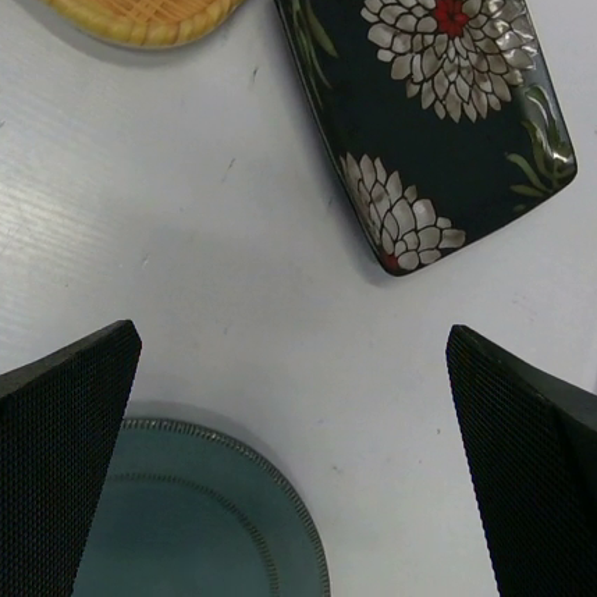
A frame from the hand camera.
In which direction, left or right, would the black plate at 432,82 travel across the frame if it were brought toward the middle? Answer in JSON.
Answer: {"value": "left"}
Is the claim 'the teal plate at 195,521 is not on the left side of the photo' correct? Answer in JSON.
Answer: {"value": "no"}
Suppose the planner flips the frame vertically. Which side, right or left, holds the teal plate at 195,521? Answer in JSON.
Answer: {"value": "left"}
